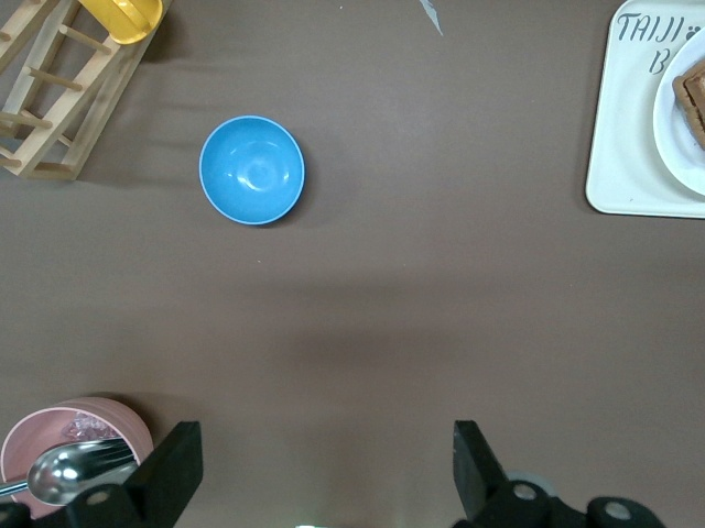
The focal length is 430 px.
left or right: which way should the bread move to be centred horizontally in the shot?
left

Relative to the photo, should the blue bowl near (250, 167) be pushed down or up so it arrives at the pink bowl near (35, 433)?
down

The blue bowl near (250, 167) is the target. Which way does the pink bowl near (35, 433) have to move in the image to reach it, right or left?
right

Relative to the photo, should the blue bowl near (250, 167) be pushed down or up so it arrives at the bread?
up

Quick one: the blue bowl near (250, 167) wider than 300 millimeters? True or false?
false

